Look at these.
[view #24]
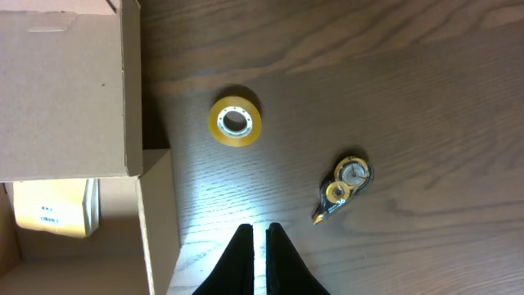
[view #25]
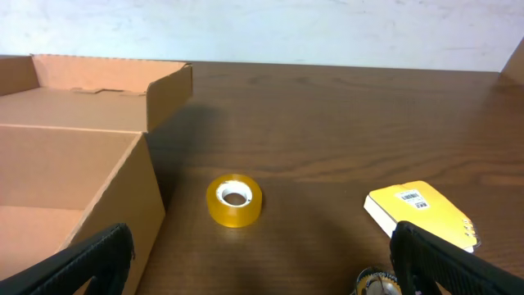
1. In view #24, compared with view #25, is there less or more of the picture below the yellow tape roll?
More.
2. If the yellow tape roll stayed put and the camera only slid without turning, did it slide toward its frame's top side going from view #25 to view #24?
No.
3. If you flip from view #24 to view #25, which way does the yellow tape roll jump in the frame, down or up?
Down.
